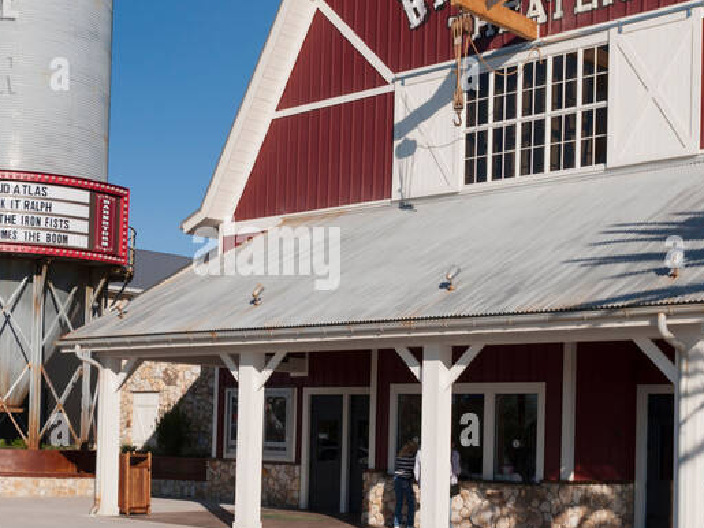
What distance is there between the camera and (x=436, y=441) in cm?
1676

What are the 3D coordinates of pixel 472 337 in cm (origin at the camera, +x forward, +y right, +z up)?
(1606, 148, -91)

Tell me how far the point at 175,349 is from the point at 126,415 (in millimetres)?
14565

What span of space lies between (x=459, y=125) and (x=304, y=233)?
3.67 m

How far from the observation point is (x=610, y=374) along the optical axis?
761 inches

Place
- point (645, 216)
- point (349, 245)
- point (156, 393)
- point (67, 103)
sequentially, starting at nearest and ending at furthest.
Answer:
point (645, 216), point (349, 245), point (67, 103), point (156, 393)

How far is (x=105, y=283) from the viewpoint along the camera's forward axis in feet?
97.9

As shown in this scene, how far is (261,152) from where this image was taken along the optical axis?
26.1m

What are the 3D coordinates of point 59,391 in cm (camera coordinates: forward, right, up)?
(2908, -671, -293)

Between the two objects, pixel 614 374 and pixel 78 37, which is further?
pixel 78 37

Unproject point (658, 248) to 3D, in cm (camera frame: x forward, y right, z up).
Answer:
(1585, 368, 18)

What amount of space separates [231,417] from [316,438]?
3.29 meters

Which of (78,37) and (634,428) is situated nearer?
(634,428)

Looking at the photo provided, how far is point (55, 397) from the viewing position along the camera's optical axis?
2884 centimetres

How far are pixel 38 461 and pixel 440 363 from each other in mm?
13484

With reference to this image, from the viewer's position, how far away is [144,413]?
1361 inches

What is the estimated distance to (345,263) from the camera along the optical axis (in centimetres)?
2101

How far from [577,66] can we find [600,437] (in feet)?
19.8

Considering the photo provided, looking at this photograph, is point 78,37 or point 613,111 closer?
point 613,111

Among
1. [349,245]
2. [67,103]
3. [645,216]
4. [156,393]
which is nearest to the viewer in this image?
[645,216]

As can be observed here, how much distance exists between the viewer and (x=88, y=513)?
22.5m

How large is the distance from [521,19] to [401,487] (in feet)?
25.7

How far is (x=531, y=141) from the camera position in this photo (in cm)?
2171
